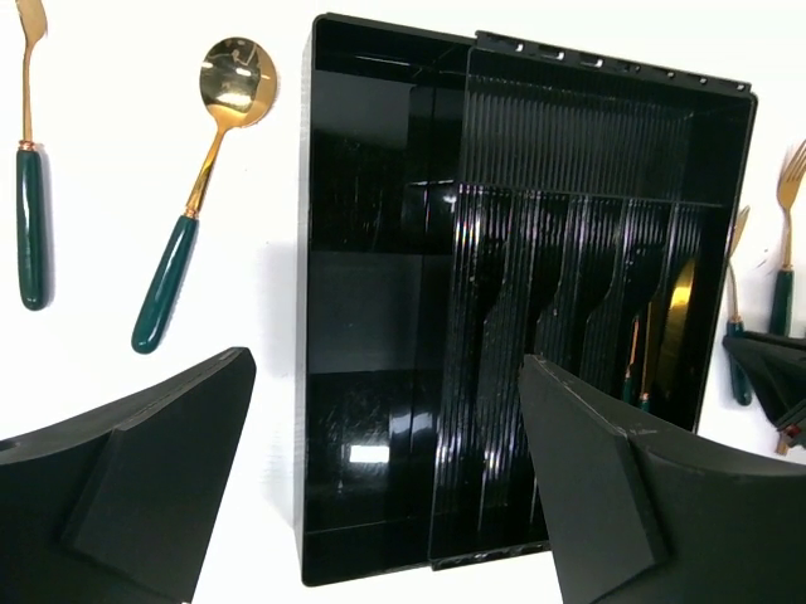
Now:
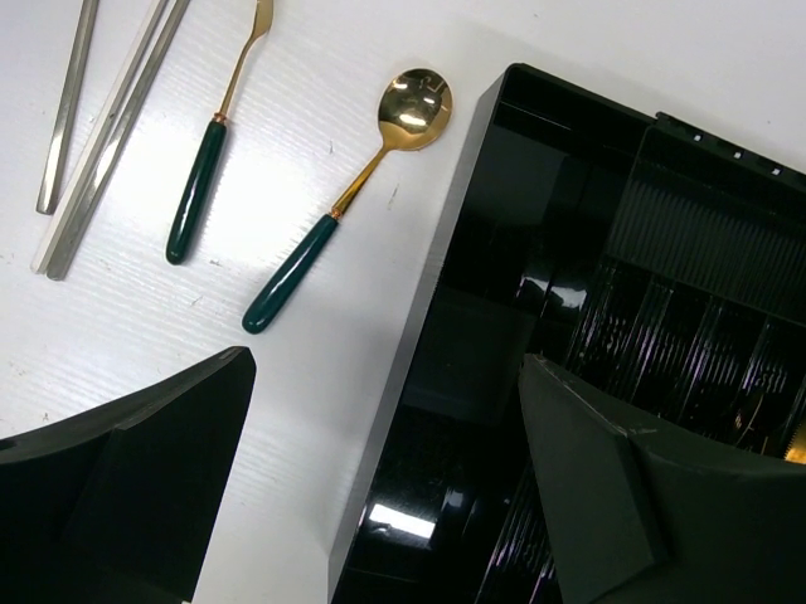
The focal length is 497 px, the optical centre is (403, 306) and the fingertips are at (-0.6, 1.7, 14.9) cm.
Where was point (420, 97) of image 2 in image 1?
[235, 71]
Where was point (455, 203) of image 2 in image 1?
[305, 170]
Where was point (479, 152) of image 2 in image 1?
[310, 112]
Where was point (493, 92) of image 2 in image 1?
[309, 47]
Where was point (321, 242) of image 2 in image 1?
[186, 244]
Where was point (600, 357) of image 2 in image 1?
[489, 276]
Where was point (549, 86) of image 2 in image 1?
[365, 29]
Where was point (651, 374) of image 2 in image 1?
[539, 279]
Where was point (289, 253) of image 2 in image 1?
[157, 266]
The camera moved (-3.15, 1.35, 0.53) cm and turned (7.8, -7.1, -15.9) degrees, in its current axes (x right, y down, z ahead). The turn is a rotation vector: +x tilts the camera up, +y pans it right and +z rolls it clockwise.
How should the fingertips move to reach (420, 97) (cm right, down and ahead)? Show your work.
Same point in image 1: (235, 71)
Lens distortion: small
With the camera's turn undone = (235, 71) rotated by (-7.8, 7.1, 15.9) degrees = (363, 128)
Parallax in x = 363 - 420 = -57 px
Pixels from centre = 363 - 403 = -40 px
Depth = (focal length * move right - pixels from centre * move ahead) / parallax = (497 * (-3.15) - (-40) * 0.53) / (-57) = (-1565.55 - (-21.2)) / (-57) = -1544.35 / (-57) = 27.1 cm
Right of the camera = (x - centre x) * depth / focal length = (420 - 403) * 27.1 / 497 = 0.9 cm
Down from the camera = (y - centre y) * depth / focal length = (97 - 306) * 27.1 / 497 = -11.4 cm
From the fingertips = (right, down, depth) - fingertips = (0.9, -11.4, 27.1) - (-0.6, 1.7, 14.9) = (1.5, -13.1, 12.2) cm
Would closing now pinch that exact spot? no
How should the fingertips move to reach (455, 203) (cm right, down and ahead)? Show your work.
Same point in image 1: (305, 170)
Lens distortion: small
With the camera's turn undone = (305, 170) rotated by (-7.8, 7.1, 15.9) degrees = (399, 229)
Parallax in x = 399 - 455 = -56 px
Pixels from centre = 399 - 403 = -4 px
Depth = (focal length * move right - pixels from centre * move ahead) / parallax = (497 * (-3.15) - (-4) * 0.53) / (-56) = (-1565.55 - (-2.12)) / (-56) = -1563.43 / (-56) = 27.9 cm
Right of the camera = (x - centre x) * depth / focal length = (455 - 403) * 27.9 / 497 = 2.9 cm
Down from the camera = (y - centre y) * depth / focal length = (203 - 306) * 27.9 / 497 = -5.8 cm
From the fingertips = (right, down, depth) - fingertips = (2.9, -5.8, 27.9) - (-0.6, 1.7, 14.9) = (3.5, -7.5, 13.0) cm
Would closing now pinch that exact spot? no
